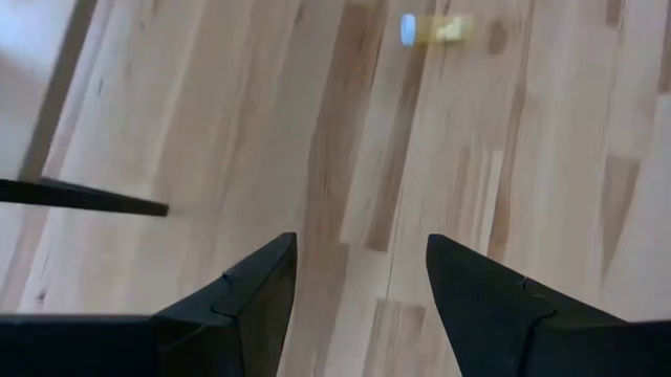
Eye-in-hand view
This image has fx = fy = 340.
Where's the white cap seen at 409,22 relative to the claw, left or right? I'm going with right.
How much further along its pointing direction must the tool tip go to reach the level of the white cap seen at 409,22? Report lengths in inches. 10.1 in ahead.
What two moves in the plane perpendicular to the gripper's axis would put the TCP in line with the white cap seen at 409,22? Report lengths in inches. Move 2.2 in to the right and 3.8 in up.
